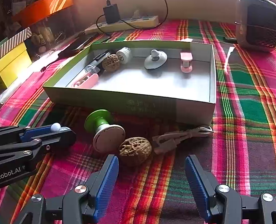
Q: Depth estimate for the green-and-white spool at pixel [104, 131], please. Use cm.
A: Depth: 14 cm.
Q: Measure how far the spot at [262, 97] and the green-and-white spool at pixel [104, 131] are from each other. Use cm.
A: That's roughly 21 cm.
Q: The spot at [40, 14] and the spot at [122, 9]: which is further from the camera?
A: My answer is the spot at [122, 9].
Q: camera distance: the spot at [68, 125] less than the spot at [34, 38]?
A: Yes.
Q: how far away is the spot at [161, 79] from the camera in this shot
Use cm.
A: 23 cm.
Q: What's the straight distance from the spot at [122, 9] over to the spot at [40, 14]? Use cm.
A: 32 cm or so.
